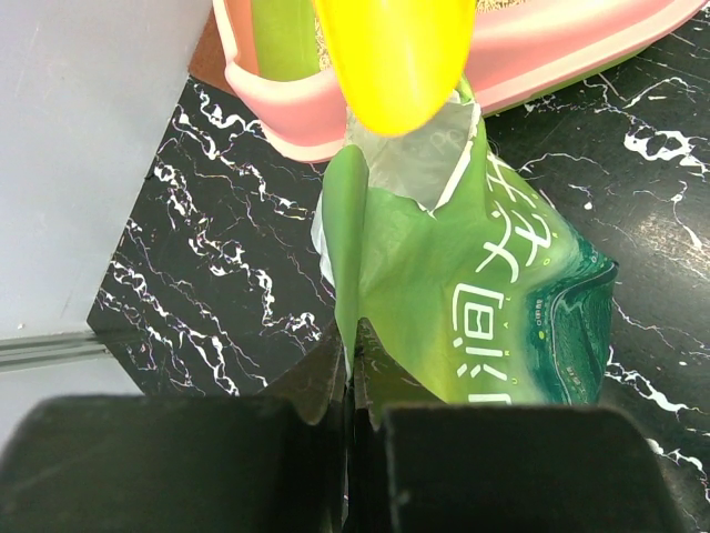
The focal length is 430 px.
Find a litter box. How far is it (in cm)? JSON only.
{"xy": [536, 47], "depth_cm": 26.7}
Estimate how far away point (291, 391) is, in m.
0.08
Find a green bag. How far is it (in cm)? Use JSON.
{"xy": [479, 289], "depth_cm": 19.9}
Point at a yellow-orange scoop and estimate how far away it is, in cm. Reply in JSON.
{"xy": [397, 52], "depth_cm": 15.6}
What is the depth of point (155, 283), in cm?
58.6
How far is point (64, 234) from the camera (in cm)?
56.2
